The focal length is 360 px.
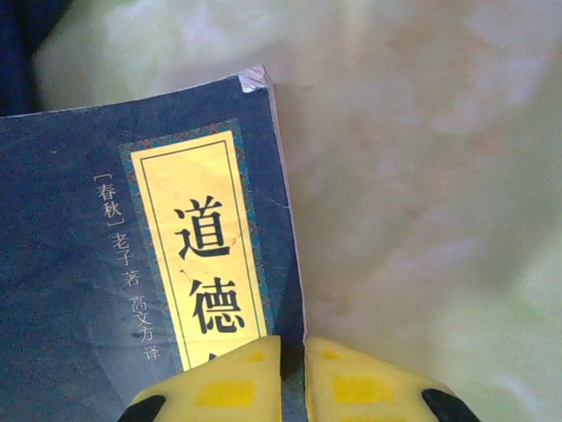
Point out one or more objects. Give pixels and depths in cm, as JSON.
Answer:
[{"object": "navy book", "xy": [127, 268], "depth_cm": 9.9}]

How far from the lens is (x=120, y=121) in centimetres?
9.0

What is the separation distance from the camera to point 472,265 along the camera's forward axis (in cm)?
7.7

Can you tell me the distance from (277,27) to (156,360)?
0.099 meters

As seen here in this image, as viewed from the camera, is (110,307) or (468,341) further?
(110,307)

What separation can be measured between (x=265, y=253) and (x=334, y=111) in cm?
4.0

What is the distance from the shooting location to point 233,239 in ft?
0.300

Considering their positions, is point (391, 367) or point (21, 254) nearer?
point (391, 367)

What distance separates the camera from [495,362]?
7.7cm

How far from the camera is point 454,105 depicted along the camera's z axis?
3.00 inches

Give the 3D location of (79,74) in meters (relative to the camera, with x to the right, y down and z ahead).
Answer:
(-0.077, -0.052, 0.136)

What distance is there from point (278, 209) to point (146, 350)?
57mm

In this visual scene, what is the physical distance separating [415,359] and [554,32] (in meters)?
0.075

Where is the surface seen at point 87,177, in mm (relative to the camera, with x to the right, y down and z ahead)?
(-52, -9, 96)

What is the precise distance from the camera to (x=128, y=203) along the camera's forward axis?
95 mm

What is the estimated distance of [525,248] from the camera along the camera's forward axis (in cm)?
7.2

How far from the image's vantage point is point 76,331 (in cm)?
10.6
